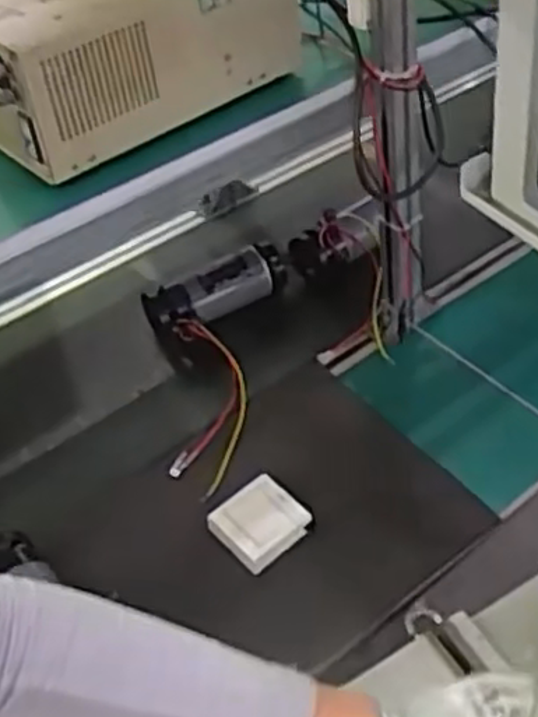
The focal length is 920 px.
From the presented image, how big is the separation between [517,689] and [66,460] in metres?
0.673

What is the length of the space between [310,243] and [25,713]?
2.924ft

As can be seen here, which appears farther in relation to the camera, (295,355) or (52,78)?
(295,355)

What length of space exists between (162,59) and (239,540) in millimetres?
516

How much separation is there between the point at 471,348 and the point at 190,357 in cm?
37.8

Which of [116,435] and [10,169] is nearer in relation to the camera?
[10,169]

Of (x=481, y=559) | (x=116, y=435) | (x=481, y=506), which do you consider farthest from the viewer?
(x=481, y=559)

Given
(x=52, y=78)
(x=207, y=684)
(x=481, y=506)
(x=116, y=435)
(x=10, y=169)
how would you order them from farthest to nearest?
(x=116, y=435) → (x=481, y=506) → (x=10, y=169) → (x=52, y=78) → (x=207, y=684)

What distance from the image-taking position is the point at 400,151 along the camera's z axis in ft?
3.654

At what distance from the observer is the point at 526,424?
1.137 m

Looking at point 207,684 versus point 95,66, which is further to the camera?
point 95,66

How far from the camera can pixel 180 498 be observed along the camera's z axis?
1.088 m

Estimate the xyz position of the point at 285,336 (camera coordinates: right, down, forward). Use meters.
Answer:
(0.023, -0.032, 1.272)

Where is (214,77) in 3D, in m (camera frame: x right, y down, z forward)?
(-0.057, -0.292, 0.939)

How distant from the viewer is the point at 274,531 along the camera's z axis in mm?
1037

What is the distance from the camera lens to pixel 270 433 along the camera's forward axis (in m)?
1.155

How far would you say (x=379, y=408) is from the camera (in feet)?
3.912

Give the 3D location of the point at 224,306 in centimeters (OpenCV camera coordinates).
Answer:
(-6.1, -7.2, 127.0)

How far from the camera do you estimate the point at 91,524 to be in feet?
3.480

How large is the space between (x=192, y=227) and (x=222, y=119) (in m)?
0.505

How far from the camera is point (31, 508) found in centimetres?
107.9

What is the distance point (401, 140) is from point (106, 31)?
15.93 inches

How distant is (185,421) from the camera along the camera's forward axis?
46.41 inches
